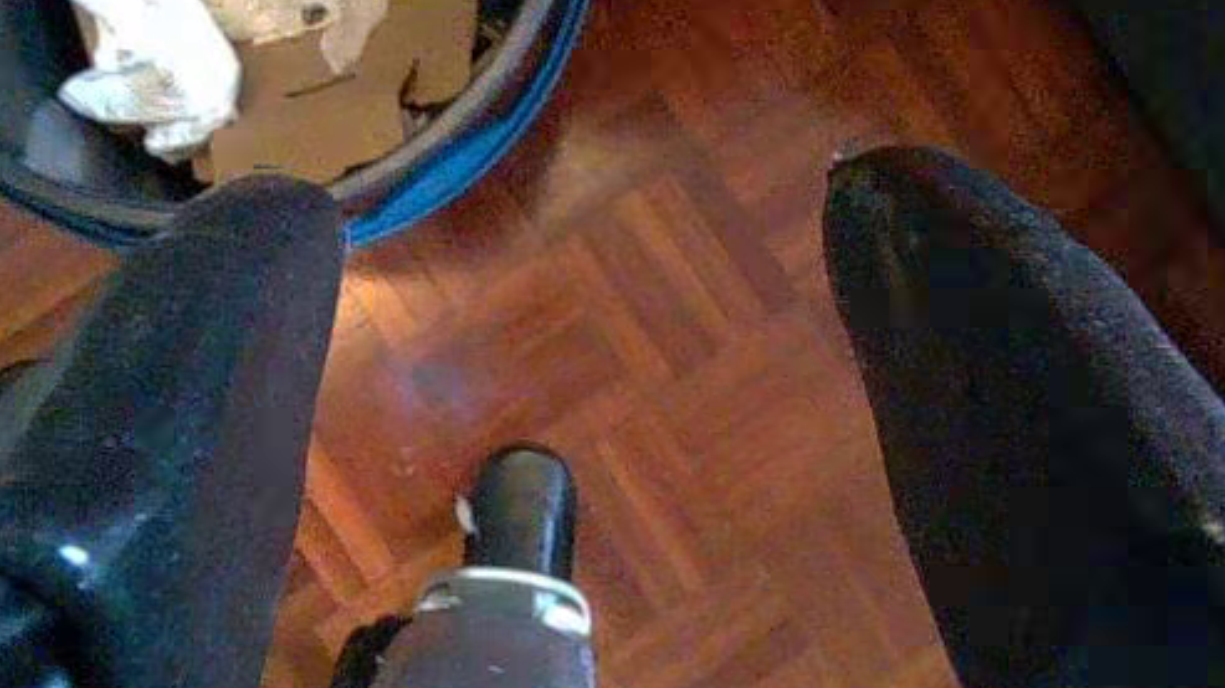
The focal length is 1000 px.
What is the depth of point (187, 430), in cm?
6.1
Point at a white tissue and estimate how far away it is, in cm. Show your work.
Location: (165, 70)
Opposite edges: (93, 57), (234, 57)
Apparent size = 234 - 93 = 141 px
True size ~ 6.9 cm
Depth = focal length * true size / apparent size = 1000 * 6.9 / 141 = 48.9 cm
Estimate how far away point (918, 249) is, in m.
0.083
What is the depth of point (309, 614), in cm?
65.3
